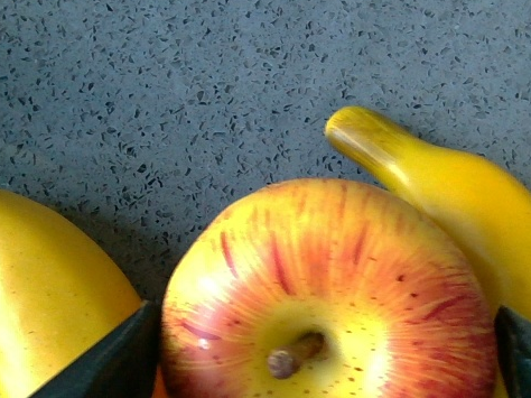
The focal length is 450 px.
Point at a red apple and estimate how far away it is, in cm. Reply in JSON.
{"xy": [322, 275], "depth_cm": 8.1}
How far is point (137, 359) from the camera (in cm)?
8.4
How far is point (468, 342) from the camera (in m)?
0.079
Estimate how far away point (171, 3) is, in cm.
15.6
